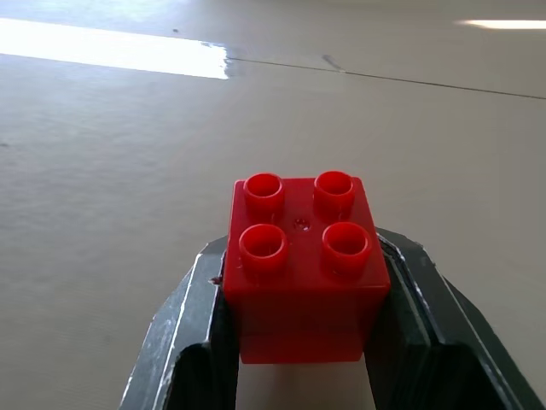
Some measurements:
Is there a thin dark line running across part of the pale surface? Yes, a thin dark line runs across the upper part of the surface.
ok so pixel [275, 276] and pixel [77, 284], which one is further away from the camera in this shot pixel [77, 284]
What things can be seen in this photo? A red toy brick, dark gripper jaws, a pale surface
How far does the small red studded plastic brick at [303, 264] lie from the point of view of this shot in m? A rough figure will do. 0.07
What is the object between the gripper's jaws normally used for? It is a toy building brick, used for joining with other bricks to build things.
